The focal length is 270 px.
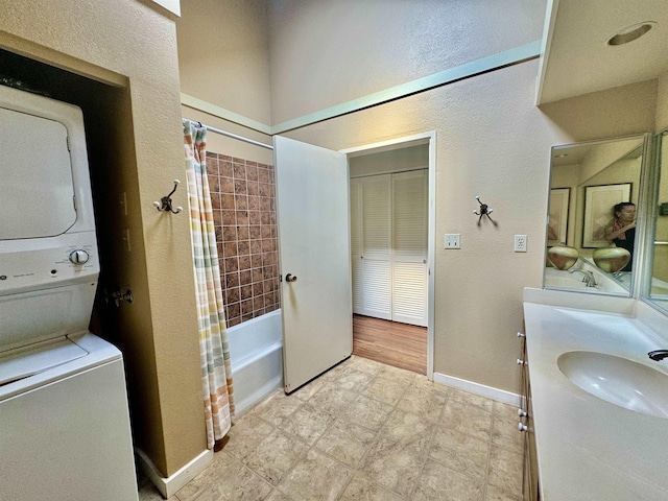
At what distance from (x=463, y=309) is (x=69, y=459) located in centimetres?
220

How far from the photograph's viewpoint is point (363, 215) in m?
3.59

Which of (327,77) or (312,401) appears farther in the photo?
(327,77)

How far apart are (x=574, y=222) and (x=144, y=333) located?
243cm

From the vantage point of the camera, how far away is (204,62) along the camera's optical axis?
7.16 ft

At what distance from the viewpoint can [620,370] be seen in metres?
1.01

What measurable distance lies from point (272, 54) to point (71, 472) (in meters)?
3.29

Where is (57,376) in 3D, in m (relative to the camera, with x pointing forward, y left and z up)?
(0.93, 0.95, -0.43)

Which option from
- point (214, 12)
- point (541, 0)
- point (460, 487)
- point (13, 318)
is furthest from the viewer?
point (214, 12)

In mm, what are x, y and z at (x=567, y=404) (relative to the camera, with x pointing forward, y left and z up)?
(753, -651, -430)

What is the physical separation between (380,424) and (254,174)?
7.58ft

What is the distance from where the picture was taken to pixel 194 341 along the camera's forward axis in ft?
4.58

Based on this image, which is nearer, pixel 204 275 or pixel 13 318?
pixel 13 318

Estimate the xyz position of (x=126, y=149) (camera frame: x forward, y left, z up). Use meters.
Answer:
(1.20, 0.92, 0.45)

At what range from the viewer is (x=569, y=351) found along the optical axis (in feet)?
3.51

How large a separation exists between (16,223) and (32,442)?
738 millimetres

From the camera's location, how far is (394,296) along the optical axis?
3.49 metres

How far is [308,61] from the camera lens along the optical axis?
249 centimetres

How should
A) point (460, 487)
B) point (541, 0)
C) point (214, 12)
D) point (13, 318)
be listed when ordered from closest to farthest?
point (13, 318), point (460, 487), point (541, 0), point (214, 12)

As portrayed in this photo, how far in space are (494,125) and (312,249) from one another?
153 cm

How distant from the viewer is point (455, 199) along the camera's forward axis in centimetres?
195

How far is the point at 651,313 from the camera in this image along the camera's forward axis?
1304 millimetres

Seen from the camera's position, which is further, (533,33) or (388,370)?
(388,370)
